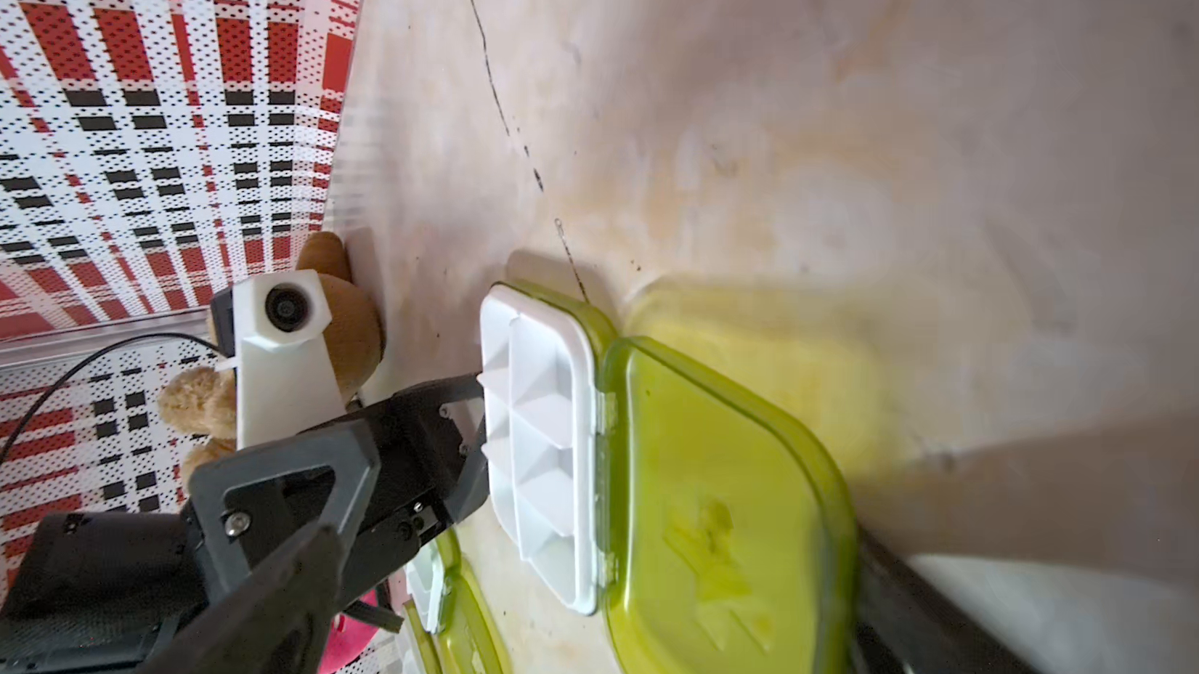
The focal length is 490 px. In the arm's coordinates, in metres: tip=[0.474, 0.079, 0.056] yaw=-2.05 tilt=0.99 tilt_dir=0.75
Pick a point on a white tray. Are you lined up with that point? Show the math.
White tray: pixel (542, 436)
Going straight down, the gripper lands at: (722, 484)
Offset right in the image ≈ -0.054 m
Offset up in the image ≈ -0.005 m (measured parallel to the ground, though from here the point appears above the landing spot)
Image right, in the arm's axes = (cos(yaw), sin(yaw)) = (cos(-2.05), sin(-2.05)) = (-0.461, -0.887)
Image up, in the arm's axes = (-sin(yaw), cos(yaw)) = (0.887, -0.461)
Move = offset right × image right + offset up × image up = -0.054 × (-0.461, -0.887) + (-0.005) × (0.887, -0.461) = (0.020, 0.050) m
Target = tip + move = (0.474, 0.079) + (0.020, 0.050) = (0.494, 0.129) m
Length of the move = √(0.020² + 0.050²) = 0.054 m
Lined up (within 0.02 m)? 0.054 ≥ 0.02, so no
